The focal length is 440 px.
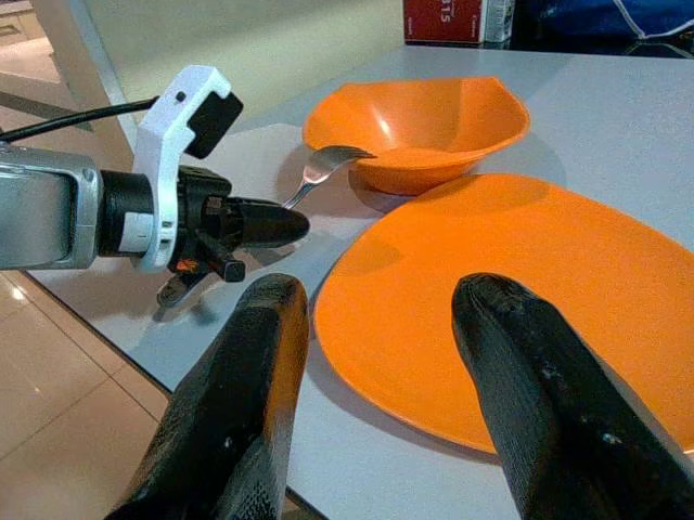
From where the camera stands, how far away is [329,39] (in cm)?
68.6

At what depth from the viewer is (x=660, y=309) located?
0.743 feet

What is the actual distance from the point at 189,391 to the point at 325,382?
0.522ft

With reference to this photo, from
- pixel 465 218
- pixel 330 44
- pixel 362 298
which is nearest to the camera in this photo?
pixel 362 298

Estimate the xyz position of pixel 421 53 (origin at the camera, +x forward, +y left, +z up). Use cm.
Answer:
(74.0, -12.8, 34.0)

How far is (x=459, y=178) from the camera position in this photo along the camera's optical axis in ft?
1.15

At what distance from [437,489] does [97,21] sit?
50.3cm

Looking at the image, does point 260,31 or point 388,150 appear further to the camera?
point 260,31

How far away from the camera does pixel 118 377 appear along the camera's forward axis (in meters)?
1.12

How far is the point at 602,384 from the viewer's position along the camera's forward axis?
0.06 metres

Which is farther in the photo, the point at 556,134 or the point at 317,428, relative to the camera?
the point at 556,134

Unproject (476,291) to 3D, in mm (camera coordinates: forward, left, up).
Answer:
(89, -26, -8)

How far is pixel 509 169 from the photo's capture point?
1.241 feet

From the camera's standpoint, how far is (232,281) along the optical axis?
232 millimetres

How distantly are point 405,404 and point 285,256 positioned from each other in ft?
0.48

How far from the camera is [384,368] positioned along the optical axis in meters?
0.22

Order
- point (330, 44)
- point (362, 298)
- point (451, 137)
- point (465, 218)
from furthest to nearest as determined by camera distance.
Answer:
point (330, 44), point (451, 137), point (465, 218), point (362, 298)

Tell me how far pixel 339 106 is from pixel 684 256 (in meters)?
0.30

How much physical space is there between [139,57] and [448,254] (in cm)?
40.4

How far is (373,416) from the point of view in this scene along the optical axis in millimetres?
201

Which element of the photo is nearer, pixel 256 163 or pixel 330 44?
pixel 256 163

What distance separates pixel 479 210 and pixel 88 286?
28.5cm

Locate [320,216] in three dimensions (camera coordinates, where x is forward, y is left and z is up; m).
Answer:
(0.347, 0.020, 0.030)
